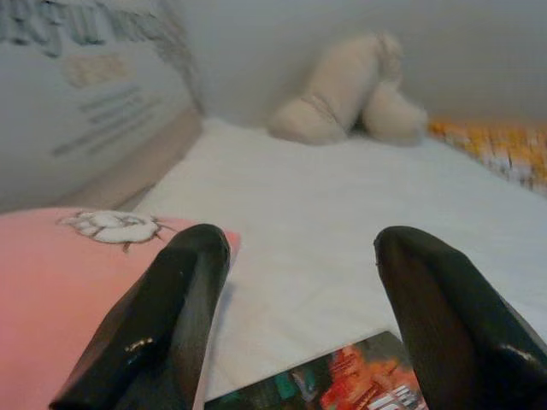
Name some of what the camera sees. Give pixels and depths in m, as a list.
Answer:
- book (341, 384): 0.274 m

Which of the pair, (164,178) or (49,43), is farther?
(164,178)

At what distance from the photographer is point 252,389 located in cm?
26.8

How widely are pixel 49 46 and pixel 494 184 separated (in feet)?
2.83

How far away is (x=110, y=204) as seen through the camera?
1.657 ft

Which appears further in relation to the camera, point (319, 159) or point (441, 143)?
point (441, 143)

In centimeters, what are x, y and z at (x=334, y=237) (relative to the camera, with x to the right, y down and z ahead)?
(8.5, 4.6, 51.2)

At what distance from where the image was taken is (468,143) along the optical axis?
1019 mm

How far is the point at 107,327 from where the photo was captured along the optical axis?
63mm

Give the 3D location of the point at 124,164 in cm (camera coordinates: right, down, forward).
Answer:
(-25.7, -7.1, 58.2)

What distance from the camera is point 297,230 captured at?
0.52m

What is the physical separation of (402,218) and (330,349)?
1.088 feet

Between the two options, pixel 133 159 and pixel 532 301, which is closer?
pixel 532 301

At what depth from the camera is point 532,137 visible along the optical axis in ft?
3.79

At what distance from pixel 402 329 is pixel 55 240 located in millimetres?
217

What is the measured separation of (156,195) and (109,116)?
0.15 metres

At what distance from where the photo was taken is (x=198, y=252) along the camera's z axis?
7.8 cm

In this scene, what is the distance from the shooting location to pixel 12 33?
383mm
